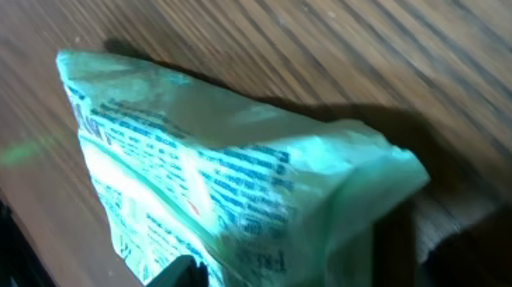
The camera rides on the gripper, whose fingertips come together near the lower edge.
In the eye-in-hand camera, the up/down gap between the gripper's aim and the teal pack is 2.4 centimeters up.
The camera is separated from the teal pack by 8.5 centimeters.
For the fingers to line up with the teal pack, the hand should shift 1.3 centimeters to the left.
